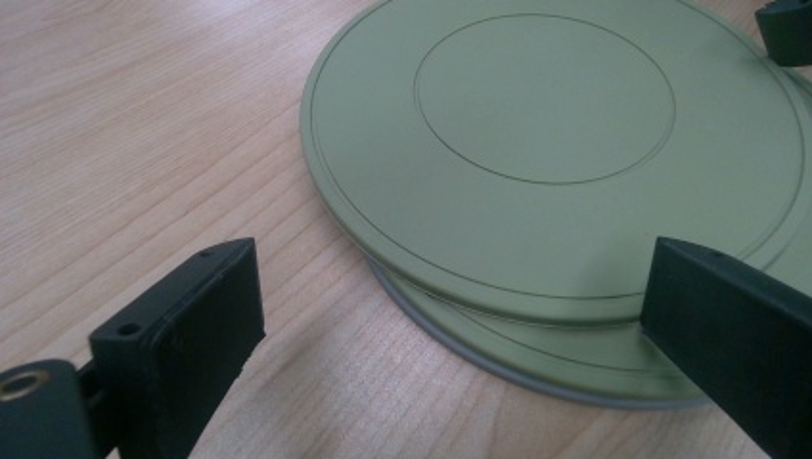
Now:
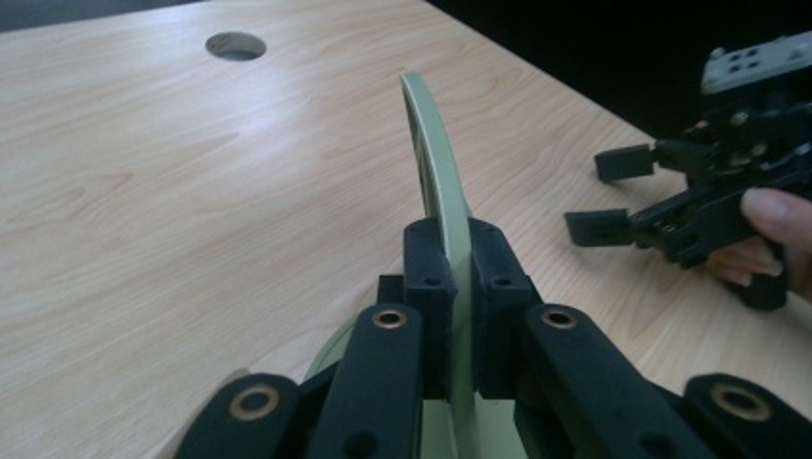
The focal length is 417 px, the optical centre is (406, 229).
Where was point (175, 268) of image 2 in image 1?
[206, 35]
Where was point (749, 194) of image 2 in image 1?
out of view
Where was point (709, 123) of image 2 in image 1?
moved
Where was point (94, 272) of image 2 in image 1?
[125, 48]
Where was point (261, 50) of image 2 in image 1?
out of view
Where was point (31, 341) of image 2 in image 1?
[71, 105]
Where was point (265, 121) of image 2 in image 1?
out of view
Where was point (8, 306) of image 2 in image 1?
[48, 82]
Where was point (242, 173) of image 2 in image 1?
out of view
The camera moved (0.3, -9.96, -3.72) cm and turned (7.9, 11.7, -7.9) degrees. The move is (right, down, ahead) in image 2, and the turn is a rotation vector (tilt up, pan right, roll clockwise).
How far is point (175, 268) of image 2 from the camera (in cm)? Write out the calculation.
Match in image 1: (206, 35)
Lens distortion: small
With the camera's turn undone = (206, 35) rotated by (-7.9, -11.7, 7.9) degrees = (133, 50)
Disparity in y = 50 − 268 = -218 px
Pixels from centre = 50 − 229 = -179 px
Depth = (focal length × move down − pixels from centre × move ahead) ÷ disparity = (417 × (-9.96) − (-179) × (-3.72)) ÷ (-218) = (-4153.32 − 665.88) ÷ (-218) = -4819.2 ÷ (-218) = 22.1 cm
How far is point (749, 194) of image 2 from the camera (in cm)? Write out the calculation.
Match in image 1: out of view, so can't triangulate
Estimated depth ≈ 21.1 cm
